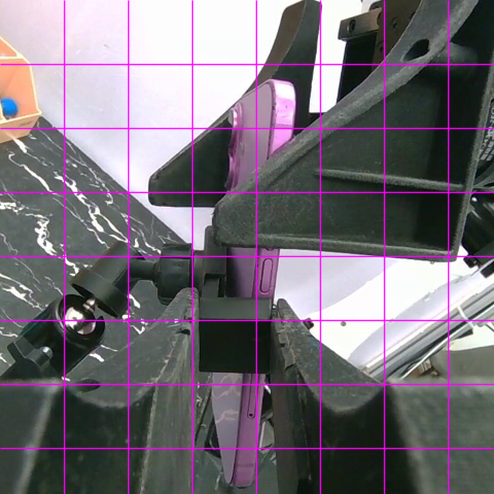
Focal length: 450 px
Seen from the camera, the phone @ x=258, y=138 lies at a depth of 14.6 centimetres.
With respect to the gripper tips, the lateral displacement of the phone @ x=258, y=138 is 0.8 centimetres right.
